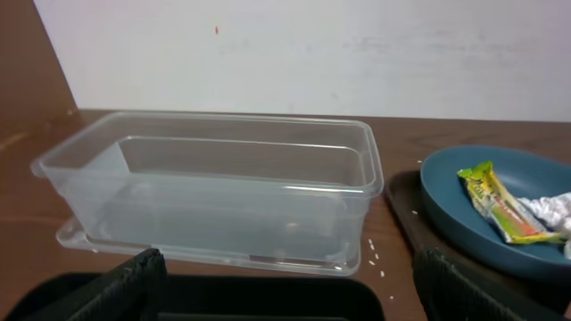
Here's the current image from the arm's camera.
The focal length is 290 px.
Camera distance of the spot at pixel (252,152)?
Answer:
Its depth is about 37.3 cm.
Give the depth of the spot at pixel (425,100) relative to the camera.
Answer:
It's roughly 57.9 cm from the lens.
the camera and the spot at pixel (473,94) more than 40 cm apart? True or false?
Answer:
True.
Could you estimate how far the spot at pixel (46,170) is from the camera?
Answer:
It's 26.6 cm away.
